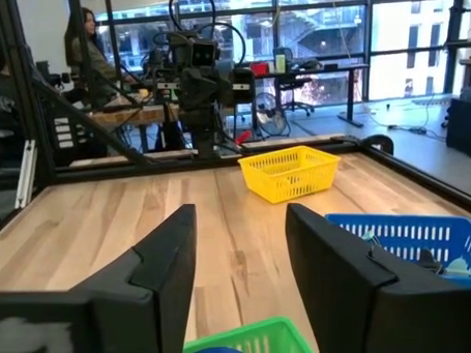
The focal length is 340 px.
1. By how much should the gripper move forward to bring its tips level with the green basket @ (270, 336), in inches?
3.6 inches
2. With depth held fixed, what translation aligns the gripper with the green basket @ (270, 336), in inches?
1.1 inches right, 5.8 inches down
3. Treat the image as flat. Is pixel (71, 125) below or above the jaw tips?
above
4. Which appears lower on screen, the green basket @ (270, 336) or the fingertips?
the green basket @ (270, 336)
